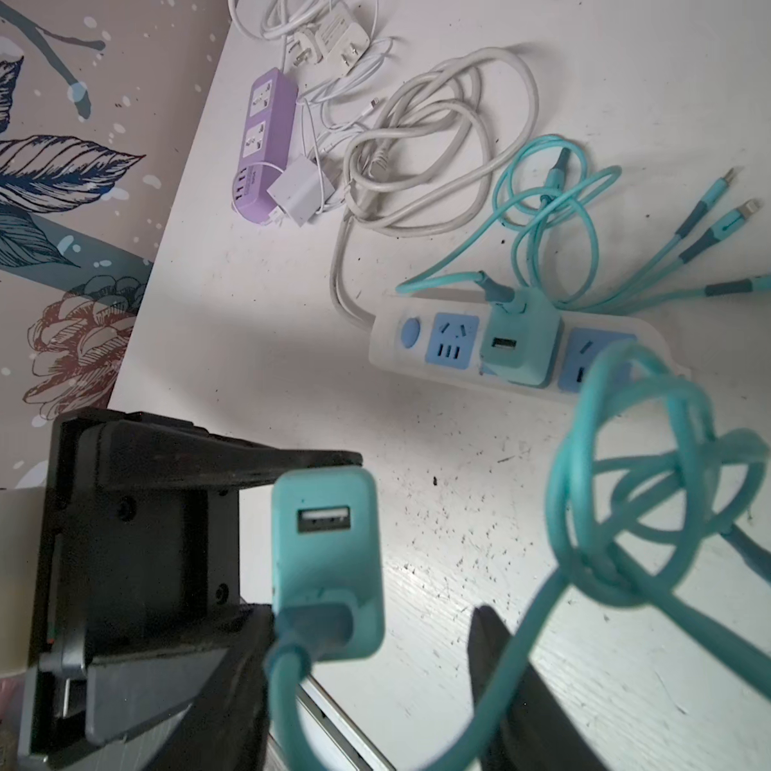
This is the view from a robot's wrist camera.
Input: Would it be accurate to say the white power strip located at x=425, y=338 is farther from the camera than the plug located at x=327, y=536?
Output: yes
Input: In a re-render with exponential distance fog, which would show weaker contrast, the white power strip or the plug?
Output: the white power strip
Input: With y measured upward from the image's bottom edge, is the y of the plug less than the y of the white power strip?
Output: yes
